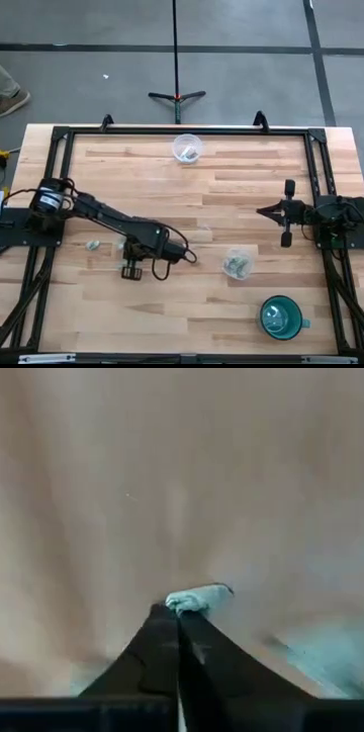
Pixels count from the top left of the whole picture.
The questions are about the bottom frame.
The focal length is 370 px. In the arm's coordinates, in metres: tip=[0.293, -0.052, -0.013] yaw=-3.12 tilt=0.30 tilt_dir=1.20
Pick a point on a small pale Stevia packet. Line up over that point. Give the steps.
Small pale Stevia packet: pixel (197, 596)
Spot straight below the gripper: (179, 625)
Gap right in the picture ≈ 0.004 m
Gap up in the picture ≈ 0.019 m
Picture right, in the arm's axes = (cos(yaw), sin(yaw)) = (cos(-3.12), sin(-3.12)) = (-1.000, -0.022)
Picture up, in the arm's axes = (-sin(yaw), cos(yaw)) = (0.022, -1.000)
Move = gap right × picture right + gap up × picture up = 0.004 × (-1.000, -0.022) + 0.019 × (0.022, -1.000) = (-0.004, -0.019) m
Goal = tip + move = (0.293, -0.052) + (-0.004, -0.019) = (0.289, -0.071) m
Distance to move = √((-0.004)² + (-0.019)²) = 0.019 m
Already lined up (within 0.02 m)? 0.019 < 0.02, so yes
